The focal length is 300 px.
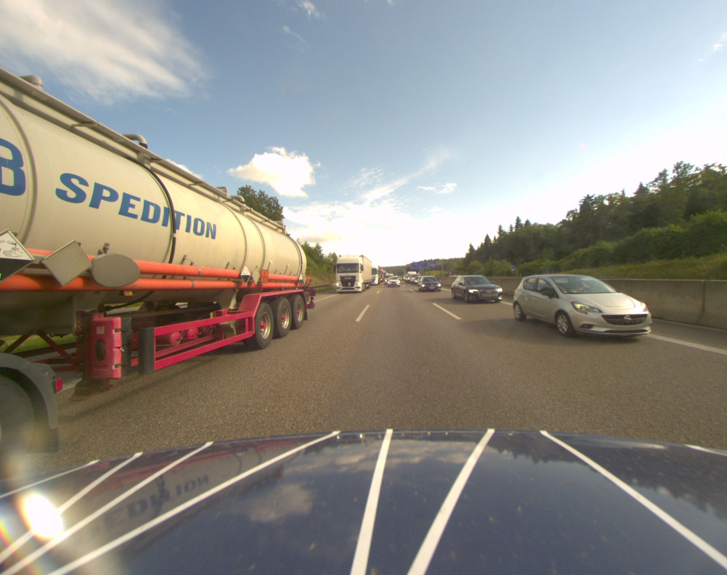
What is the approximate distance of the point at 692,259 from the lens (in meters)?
28.5

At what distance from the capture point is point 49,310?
293 centimetres

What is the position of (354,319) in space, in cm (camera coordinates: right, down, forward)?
(-28, 126, 1192)

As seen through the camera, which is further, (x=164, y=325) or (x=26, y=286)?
(x=164, y=325)

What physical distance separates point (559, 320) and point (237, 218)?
8043 millimetres

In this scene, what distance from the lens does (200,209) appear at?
5.59m

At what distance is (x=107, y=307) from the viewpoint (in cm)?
349

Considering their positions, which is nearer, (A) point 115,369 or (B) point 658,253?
(A) point 115,369

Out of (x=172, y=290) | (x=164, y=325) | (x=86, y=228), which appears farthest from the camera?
(x=164, y=325)

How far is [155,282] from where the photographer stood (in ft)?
13.0

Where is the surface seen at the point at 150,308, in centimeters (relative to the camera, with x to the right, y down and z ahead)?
(-318, 31, 489)

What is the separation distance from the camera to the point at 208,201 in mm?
6404

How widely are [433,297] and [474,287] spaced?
5731 millimetres

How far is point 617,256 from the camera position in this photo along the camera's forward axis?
146 ft

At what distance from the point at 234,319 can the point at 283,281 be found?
2.17m

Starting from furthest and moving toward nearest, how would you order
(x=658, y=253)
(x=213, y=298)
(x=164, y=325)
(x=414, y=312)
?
(x=658, y=253) → (x=414, y=312) → (x=164, y=325) → (x=213, y=298)

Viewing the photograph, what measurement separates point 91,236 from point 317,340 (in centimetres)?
557

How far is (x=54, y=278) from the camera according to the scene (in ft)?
9.23

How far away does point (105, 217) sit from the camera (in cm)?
349

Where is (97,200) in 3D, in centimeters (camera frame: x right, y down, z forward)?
(-279, -93, 344)

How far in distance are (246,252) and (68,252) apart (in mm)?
3366

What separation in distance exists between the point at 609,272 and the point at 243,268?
4695 centimetres

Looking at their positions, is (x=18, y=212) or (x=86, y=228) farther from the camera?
(x=86, y=228)
